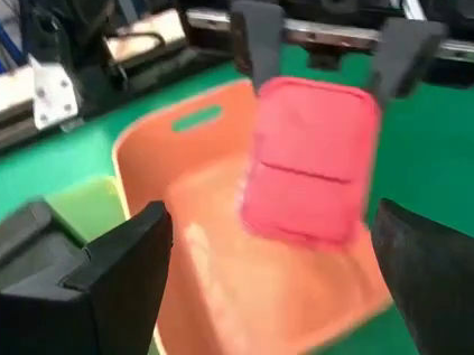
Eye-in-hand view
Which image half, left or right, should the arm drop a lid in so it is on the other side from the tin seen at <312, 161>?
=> left
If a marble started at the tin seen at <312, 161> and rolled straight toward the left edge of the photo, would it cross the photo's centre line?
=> yes
